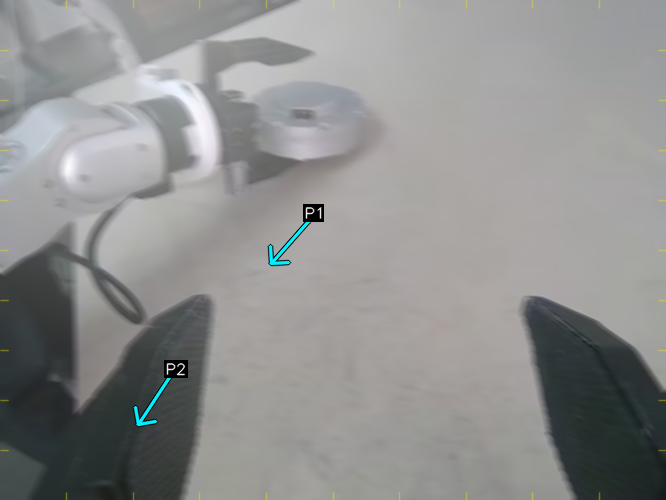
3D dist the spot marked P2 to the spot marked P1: 10.4 inches
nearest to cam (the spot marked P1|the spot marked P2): The spot marked P2
